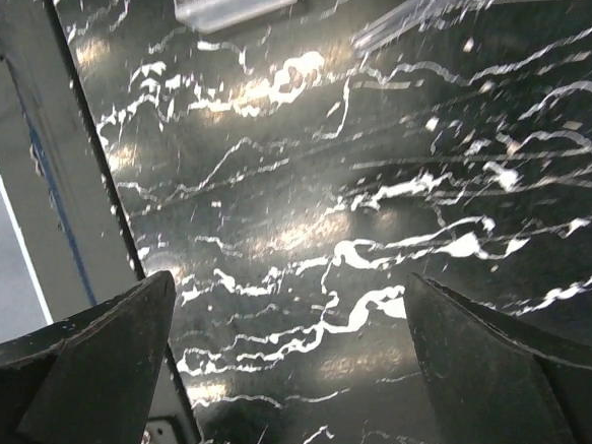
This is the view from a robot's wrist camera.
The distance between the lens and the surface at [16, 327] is 40.7 cm.
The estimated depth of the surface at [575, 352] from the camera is 7.4 cm.
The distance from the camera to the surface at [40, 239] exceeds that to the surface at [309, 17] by 11.0 cm.
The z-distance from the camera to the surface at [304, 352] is 30.3 cm.
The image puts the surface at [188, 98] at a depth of 30.5 cm.
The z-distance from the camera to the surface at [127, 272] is 34.8 cm.
